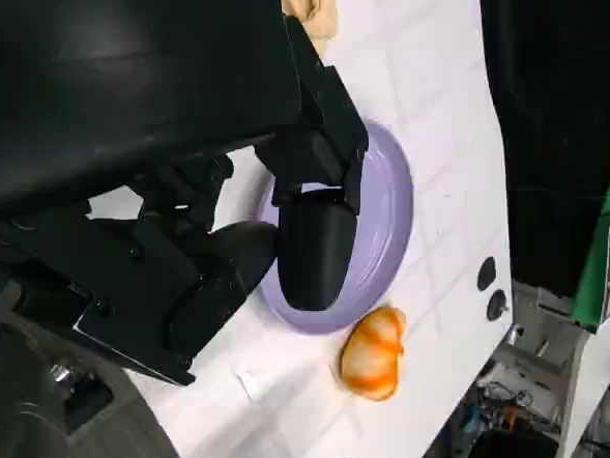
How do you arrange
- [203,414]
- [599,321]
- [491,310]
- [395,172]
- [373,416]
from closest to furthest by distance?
[203,414], [395,172], [373,416], [491,310], [599,321]

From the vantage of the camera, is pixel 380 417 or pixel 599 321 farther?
pixel 599 321

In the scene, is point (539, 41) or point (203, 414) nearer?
point (203, 414)

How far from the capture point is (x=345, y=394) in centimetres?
46.3

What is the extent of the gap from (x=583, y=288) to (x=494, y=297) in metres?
0.34

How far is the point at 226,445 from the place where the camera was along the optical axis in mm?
360

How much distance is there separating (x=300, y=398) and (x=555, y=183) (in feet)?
2.31

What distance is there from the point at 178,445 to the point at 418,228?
33.6 centimetres

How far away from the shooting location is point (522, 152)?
0.83 m

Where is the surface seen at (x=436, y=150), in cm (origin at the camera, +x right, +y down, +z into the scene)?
(15.4, -9.2, 47.7)

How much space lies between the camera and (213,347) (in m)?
0.33

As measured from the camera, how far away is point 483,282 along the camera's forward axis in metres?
0.65

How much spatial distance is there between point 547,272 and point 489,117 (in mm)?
558

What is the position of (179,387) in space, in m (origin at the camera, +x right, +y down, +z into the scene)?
(-0.097, 0.122, 0.315)

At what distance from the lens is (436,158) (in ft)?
1.58

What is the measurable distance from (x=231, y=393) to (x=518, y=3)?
0.78 m

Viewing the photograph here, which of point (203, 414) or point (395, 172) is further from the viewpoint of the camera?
point (395, 172)

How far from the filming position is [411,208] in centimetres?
43.3

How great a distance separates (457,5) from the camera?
0.44 meters

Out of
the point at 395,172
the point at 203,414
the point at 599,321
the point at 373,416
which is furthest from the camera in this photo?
the point at 599,321

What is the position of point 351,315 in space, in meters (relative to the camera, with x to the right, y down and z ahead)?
(0.047, 0.088, 0.415)

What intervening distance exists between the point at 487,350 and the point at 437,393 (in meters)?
0.16

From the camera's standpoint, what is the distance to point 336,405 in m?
0.46
